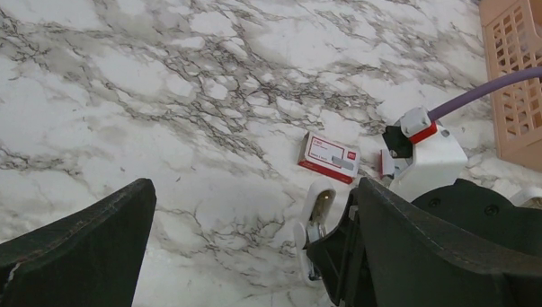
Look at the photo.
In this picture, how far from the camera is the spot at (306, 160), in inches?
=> 17.3
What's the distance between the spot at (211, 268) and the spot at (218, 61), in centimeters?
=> 24.1
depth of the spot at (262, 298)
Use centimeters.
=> 38.5
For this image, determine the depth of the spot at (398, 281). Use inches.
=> 4.1
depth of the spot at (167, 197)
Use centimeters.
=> 39.2
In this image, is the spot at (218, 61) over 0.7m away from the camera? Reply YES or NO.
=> NO
